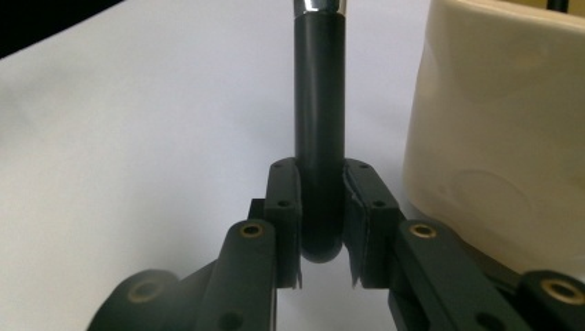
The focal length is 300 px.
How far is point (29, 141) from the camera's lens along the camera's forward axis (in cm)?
26.2

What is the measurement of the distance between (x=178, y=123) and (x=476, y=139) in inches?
8.21

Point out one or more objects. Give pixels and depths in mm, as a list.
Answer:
- makeup brush (318, 130): 80 mm

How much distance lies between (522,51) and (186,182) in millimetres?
183

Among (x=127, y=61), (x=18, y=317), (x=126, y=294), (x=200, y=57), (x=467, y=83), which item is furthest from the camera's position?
(x=127, y=61)

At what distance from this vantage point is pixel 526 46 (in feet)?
0.224

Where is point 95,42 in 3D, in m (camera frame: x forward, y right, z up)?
(0.362, -0.239, 0.150)

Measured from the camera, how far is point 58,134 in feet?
0.856

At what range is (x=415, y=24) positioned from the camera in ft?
0.851

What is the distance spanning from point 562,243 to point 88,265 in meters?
0.225

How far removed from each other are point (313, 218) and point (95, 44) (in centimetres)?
39.7

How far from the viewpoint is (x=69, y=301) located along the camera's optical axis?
16.4 cm

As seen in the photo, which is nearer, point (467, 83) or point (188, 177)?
point (467, 83)

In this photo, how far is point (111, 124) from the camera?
255 mm

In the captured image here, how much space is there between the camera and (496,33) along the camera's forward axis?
71 millimetres

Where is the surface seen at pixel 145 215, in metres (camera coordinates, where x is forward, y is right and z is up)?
(0.190, -0.093, -0.032)

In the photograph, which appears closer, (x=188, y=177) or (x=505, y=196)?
(x=505, y=196)

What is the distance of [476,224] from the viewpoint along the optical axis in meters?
0.123
